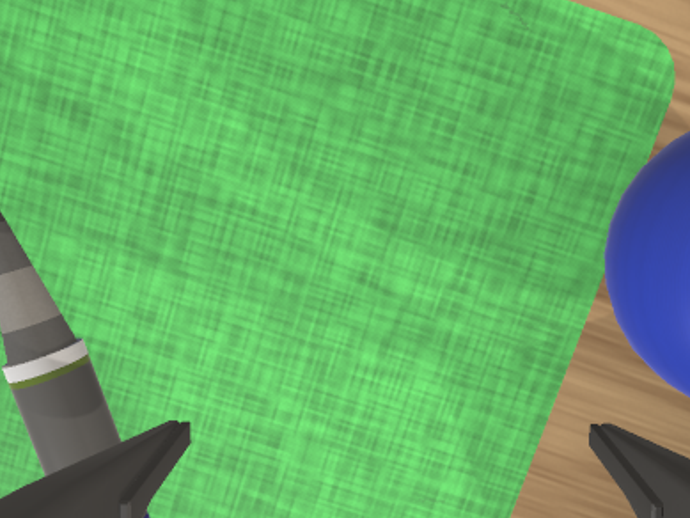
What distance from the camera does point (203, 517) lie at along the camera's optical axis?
6.29 inches

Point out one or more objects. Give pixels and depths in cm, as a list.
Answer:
- marker (50, 368): 14.0 cm

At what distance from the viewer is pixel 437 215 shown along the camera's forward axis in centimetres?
14.3

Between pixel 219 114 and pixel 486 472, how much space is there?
0.344ft

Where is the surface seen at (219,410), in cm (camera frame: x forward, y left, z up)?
(15.5, 3.0, -3.6)

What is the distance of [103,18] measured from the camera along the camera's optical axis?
0.143m

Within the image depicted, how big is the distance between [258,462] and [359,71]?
0.312ft

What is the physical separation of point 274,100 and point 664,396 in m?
0.114

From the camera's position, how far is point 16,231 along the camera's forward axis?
0.152 meters

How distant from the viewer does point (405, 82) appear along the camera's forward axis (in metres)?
0.139

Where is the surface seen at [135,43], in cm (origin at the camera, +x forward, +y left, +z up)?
(14.3, 4.6, 4.7)

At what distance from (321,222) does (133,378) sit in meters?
0.059

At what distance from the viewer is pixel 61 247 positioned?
0.498 ft

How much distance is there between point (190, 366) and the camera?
154mm

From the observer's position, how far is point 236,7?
0.459ft
